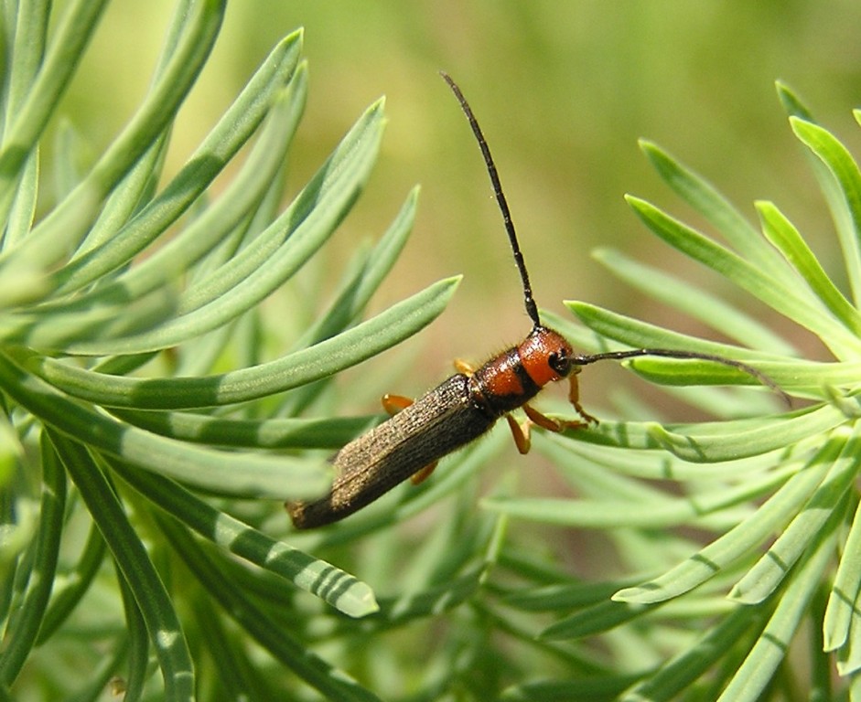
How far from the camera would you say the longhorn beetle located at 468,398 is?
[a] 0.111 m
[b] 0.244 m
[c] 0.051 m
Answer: c
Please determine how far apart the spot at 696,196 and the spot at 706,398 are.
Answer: 0.008 m.
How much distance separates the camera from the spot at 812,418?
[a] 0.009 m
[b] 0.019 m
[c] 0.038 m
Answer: c
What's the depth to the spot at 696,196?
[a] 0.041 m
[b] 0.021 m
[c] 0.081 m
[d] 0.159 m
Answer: a
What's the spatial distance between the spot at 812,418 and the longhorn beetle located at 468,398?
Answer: 0.015 m.
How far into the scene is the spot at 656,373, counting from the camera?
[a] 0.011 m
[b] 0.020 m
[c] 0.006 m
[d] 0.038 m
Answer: d
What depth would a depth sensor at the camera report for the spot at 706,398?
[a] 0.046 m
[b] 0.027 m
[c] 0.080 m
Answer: a
